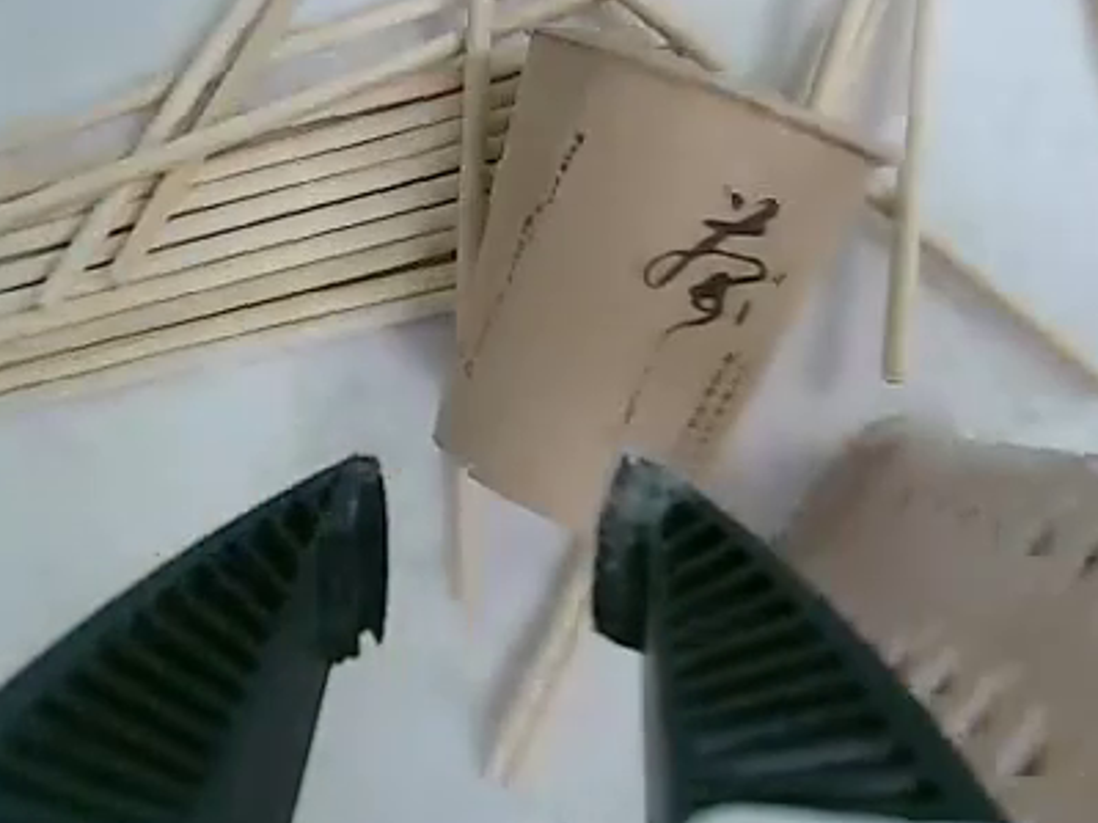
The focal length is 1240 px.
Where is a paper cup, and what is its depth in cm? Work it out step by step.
Position in the image: (648, 295)
Opposite edges: (533, 511), (714, 83)
Size in pixels = sqrt((714 - 533)^2 + (511 - 83)^2) = 465 px
Physical size: about 8.1 cm
Depth = focal length * physical size / size in pixels = 1240 * 8.1 / 465 = 21.6 cm
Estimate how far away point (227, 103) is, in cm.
28.0
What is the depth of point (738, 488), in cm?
27.4
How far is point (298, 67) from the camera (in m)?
0.279
